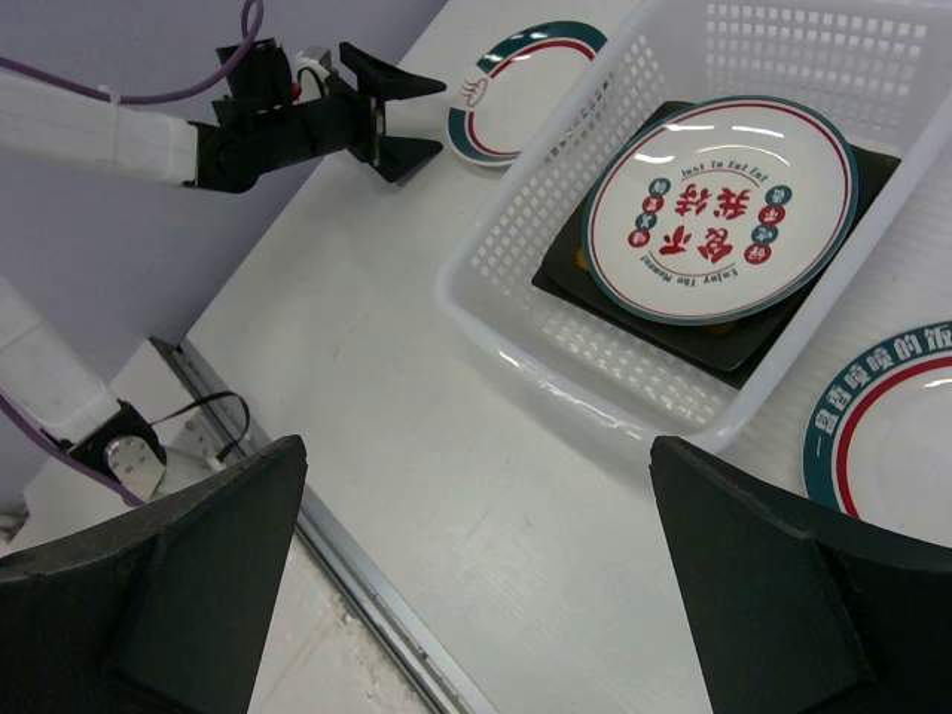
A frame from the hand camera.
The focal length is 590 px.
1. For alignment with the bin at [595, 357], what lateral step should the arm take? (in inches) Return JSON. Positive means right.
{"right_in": 3.8}
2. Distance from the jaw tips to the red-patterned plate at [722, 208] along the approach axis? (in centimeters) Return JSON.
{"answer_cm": 29.7}
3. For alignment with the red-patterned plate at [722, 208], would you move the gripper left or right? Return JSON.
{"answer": "right"}
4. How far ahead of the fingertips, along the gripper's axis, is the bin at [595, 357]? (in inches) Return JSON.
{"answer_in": 9.6}
